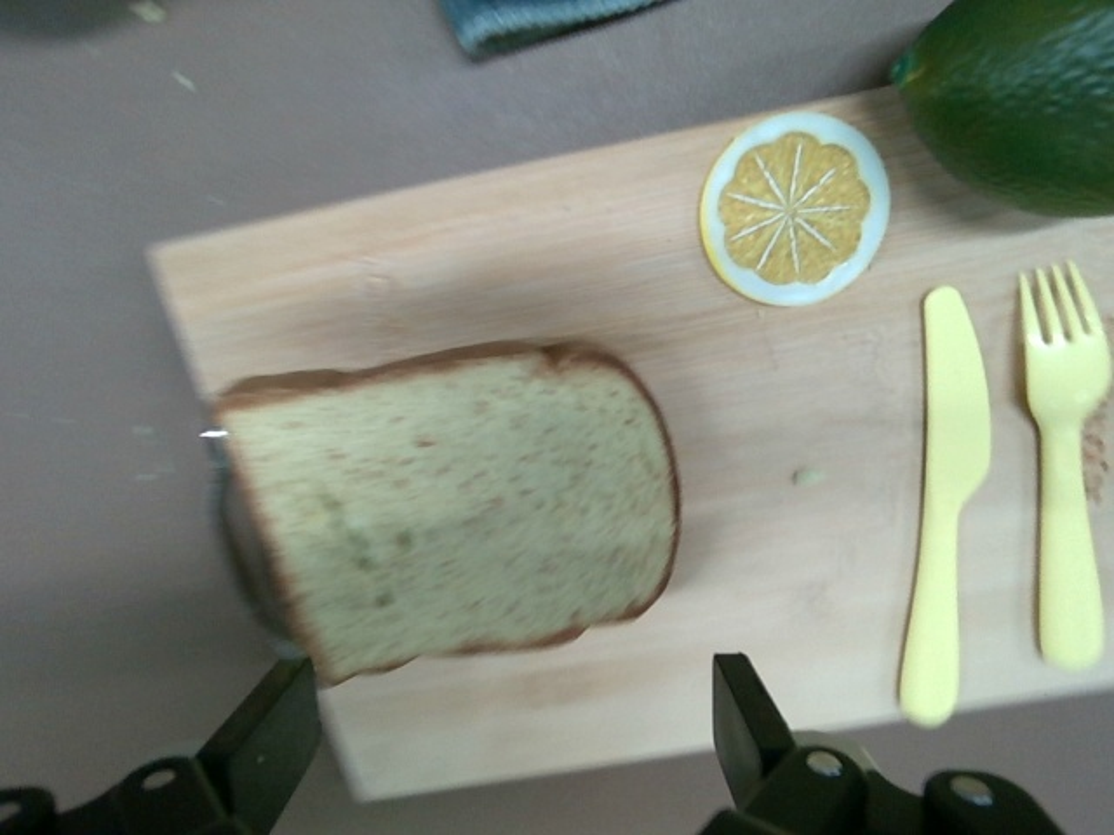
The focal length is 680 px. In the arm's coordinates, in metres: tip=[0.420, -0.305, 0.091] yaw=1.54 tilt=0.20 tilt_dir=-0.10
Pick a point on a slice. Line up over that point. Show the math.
Slice: pixel (474, 500)
Spot straight below the gripper: (530, 527)
Error right in the picture ~ -0.019 m
Error up in the picture ~ 0.010 m
Picture right, in the arm's axes = (cos(yaw), sin(yaw)) = (cos(1.54), sin(1.54)) = (0.031, 1.000)
Picture up, in the arm's axes = (-sin(yaw), cos(yaw)) = (-1.000, 0.031)
Move = error right * picture right + error up * picture up = -0.019 * (0.031, 1.000) + 0.010 * (-1.000, 0.031) = (-0.011, -0.019) m
New position = tip + move = (0.420, -0.305) + (-0.011, -0.019) = (0.409, -0.324) m
Distance to move = sqrt((-0.011)**2 + (-0.019)**2) = 0.022 m
Lined up already (within 0.02 m)? 0.022 >= 0.02, so no
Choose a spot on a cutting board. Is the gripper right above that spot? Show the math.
Cutting board: pixel (791, 407)
Spot straight below the gripper: (530, 527)
Error right in the picture ~ 0.091 m
Error up in the picture ~ 0.039 m
Picture right, in the arm's axes = (cos(yaw), sin(yaw)) = (cos(1.54), sin(1.54)) = (0.031, 1.000)
Picture up, in the arm's axes = (-sin(yaw), cos(yaw)) = (-1.000, 0.031)
Move = error right * picture right + error up * picture up = 0.091 * (0.031, 1.000) + 0.039 * (-1.000, 0.031) = (-0.036, 0.092) m
New position = tip + move = (0.420, -0.305) + (-0.036, 0.092) = (0.384, -0.213) m
Distance to move = sqrt((-0.036)**2 + 0.092**2) = 0.099 m
Lined up (within 0.02 m)? 0.099 >= 0.02, so no
